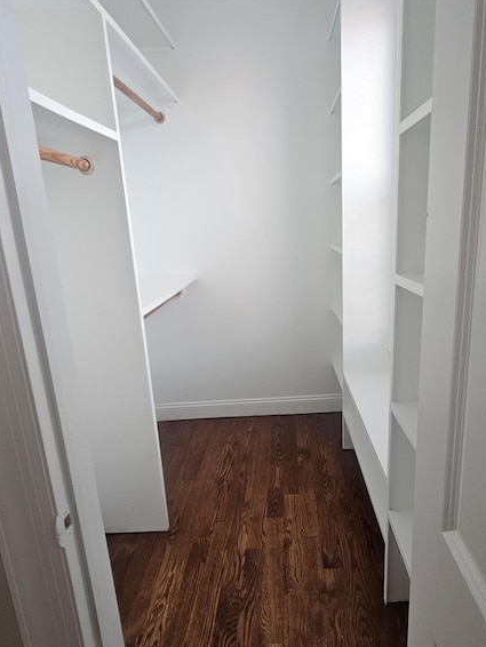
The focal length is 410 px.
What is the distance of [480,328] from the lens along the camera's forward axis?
0.46 metres

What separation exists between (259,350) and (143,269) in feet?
3.08

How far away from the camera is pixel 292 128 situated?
245 centimetres

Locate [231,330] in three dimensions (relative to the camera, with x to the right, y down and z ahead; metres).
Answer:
(-0.06, 0.05, 2.82)

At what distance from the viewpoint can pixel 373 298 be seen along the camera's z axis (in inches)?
79.5

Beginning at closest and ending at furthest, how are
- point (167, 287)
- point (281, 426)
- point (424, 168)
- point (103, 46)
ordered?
point (424, 168) < point (103, 46) < point (167, 287) < point (281, 426)

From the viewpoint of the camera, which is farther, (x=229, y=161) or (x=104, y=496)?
(x=229, y=161)

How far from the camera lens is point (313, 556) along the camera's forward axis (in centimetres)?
171

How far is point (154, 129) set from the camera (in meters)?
2.52

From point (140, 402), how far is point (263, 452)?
1.00 m

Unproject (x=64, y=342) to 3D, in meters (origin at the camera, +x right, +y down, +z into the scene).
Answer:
(-0.30, 0.03, 0.75)

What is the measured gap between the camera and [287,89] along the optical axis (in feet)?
7.87

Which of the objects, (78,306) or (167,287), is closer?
(78,306)

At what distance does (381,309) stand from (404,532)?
1.11m

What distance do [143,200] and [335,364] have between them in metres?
1.61

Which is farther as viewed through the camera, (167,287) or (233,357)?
(233,357)

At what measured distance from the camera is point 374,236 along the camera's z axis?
1945 mm

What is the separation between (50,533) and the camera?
2.31 feet

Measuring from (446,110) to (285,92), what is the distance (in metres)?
2.18

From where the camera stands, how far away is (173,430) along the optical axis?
290 centimetres

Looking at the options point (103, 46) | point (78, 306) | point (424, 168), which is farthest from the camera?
point (78, 306)

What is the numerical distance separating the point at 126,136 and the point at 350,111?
4.61ft

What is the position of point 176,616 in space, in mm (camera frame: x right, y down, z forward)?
(-232, 1075, 1548)
